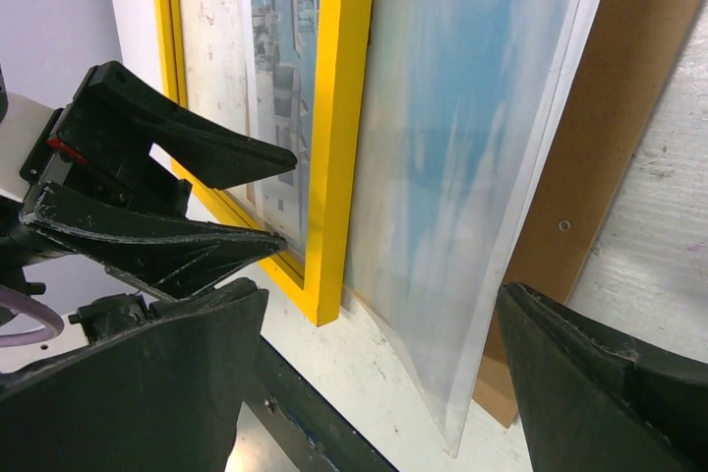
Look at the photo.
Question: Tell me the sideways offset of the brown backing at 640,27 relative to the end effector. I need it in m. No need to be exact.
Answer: Maybe 0.09m right.

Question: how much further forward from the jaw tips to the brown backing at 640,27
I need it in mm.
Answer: That'd be 63mm.

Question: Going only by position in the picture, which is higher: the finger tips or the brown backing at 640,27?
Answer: The brown backing at 640,27 is higher in the picture.

